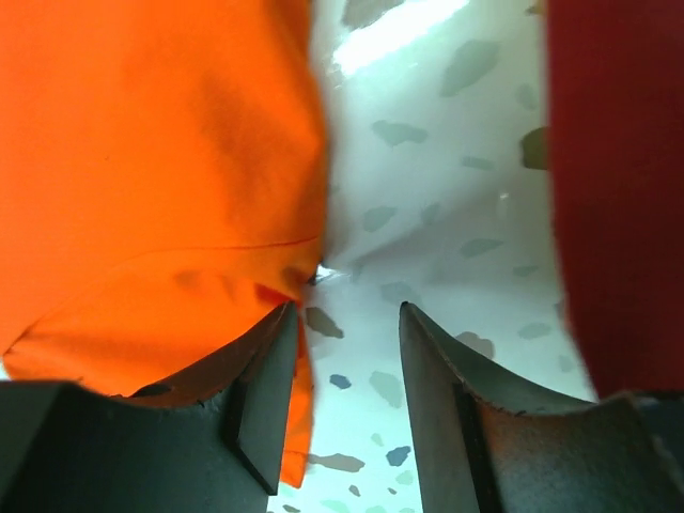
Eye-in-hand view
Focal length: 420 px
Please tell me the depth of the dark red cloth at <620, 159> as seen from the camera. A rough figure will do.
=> 130 millimeters
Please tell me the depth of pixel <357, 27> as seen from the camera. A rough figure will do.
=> 132 millimeters
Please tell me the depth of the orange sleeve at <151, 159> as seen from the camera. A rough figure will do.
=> 151 millimeters
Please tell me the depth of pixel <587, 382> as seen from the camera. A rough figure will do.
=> 165 millimeters
